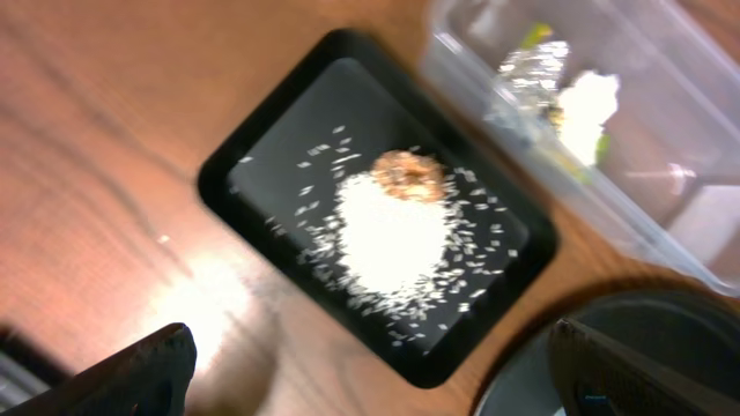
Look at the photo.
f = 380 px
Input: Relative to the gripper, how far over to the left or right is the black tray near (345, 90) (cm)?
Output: I'd say 2.5 cm to the left.
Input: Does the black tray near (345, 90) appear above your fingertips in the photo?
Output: Yes.
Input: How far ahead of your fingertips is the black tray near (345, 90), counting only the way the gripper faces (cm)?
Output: 27.7 cm.
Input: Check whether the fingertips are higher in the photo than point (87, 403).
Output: Yes.
